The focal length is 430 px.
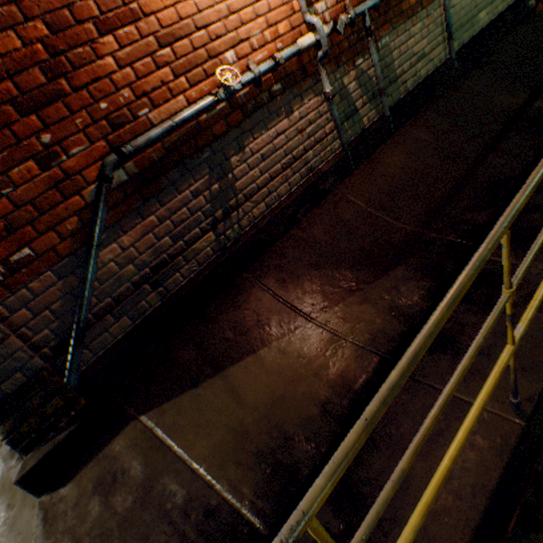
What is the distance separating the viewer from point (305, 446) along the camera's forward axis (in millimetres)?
2519

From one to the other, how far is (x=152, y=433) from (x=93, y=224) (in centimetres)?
136

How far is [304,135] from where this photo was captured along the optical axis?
378cm

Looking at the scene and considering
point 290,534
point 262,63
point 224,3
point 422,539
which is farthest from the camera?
point 262,63

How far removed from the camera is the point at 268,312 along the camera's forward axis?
3.30 m

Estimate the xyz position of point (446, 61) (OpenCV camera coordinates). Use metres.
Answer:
(2.14, -2.54, 4.94)

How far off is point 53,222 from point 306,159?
211cm

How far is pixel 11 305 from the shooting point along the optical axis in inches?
103

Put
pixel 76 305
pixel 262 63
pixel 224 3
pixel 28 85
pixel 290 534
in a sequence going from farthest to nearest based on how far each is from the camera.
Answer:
pixel 262 63
pixel 224 3
pixel 76 305
pixel 28 85
pixel 290 534

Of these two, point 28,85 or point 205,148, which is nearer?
point 28,85

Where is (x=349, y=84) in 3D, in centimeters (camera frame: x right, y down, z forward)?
(76, -178, 401)

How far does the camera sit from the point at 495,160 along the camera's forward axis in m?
3.99

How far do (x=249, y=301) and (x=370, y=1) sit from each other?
295 cm

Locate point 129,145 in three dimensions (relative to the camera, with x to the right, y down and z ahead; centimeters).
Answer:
(-85, -77, 276)

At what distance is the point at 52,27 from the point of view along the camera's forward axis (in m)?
2.46

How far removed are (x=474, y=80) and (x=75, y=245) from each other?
4.82 metres

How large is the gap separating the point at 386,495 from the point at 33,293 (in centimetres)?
228

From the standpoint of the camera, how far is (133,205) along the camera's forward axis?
2.94 metres

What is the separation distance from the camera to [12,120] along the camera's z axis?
2.44 m

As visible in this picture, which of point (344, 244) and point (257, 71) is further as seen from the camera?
point (344, 244)

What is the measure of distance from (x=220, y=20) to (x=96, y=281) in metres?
1.97

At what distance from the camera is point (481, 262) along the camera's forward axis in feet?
4.71

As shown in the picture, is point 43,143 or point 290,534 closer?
point 290,534
